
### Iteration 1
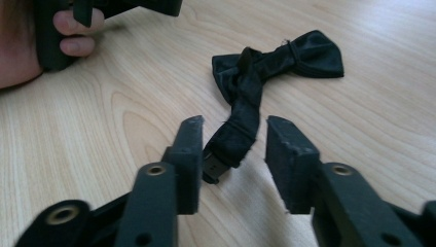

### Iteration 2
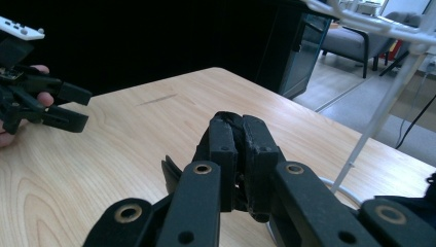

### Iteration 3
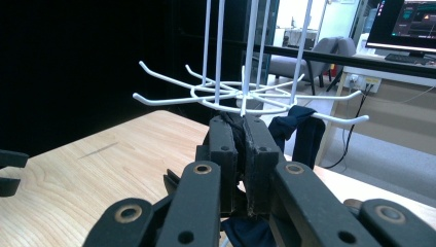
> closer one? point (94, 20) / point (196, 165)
Closer: point (196, 165)
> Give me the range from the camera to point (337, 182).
The camera is 419 millimeters from point (337, 182).
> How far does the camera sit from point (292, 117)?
The depth is 165 millimeters.
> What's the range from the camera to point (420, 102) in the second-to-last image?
About 1124 millimeters.
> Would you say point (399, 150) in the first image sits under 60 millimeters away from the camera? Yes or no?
No.
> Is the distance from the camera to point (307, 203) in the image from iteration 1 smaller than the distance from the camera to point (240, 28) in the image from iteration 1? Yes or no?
Yes.
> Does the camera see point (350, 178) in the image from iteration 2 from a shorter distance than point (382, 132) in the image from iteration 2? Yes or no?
Yes.
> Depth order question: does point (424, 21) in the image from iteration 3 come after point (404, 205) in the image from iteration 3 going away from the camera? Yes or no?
Yes.
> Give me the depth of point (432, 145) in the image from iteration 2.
About 1617 millimeters from the camera.
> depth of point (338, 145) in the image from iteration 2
379 millimeters, roughly.
